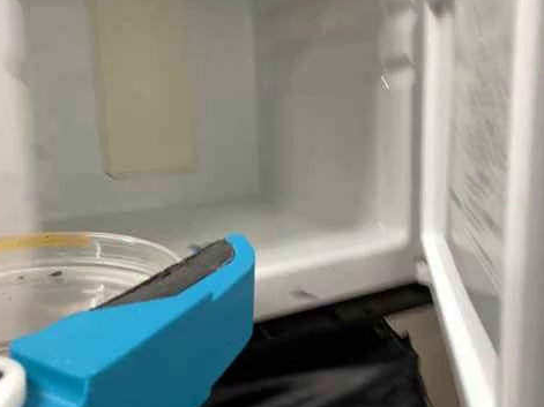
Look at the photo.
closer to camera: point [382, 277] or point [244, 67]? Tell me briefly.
Closer: point [382, 277]

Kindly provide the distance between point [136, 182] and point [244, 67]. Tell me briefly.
Roughly 17 cm.

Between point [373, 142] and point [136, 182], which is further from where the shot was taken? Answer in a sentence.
That's point [136, 182].

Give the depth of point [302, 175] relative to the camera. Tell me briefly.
Roughly 53 cm from the viewpoint.

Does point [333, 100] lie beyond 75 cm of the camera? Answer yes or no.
No

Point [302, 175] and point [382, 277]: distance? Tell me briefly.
16 cm or so.

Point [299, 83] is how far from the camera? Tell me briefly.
Looks like 52 cm.

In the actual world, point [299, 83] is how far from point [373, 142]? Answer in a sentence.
That's roughly 12 cm.

